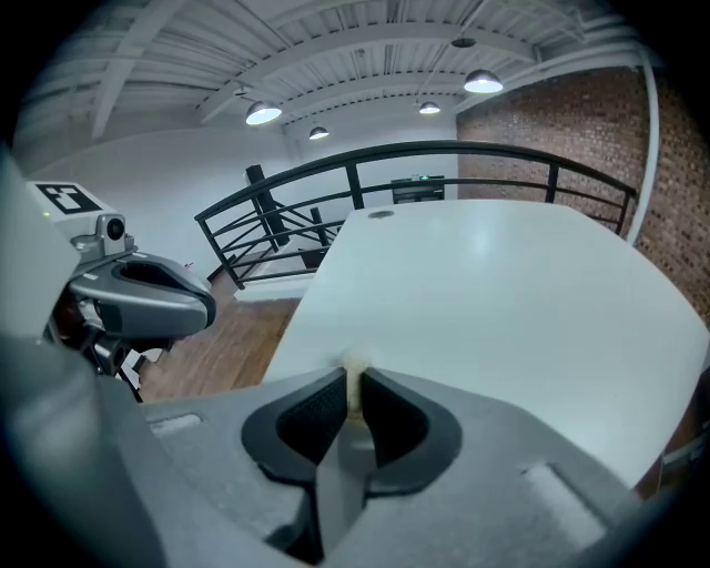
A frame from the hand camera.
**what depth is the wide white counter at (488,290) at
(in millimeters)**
About 147 millimeters

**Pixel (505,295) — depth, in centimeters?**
About 13.6 centimeters

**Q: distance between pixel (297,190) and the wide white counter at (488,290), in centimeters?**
About 601.2 centimeters

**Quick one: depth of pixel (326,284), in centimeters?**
About 21.1 centimeters

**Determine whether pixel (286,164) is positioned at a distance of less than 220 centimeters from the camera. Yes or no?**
No

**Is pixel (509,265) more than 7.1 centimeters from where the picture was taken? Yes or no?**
Yes

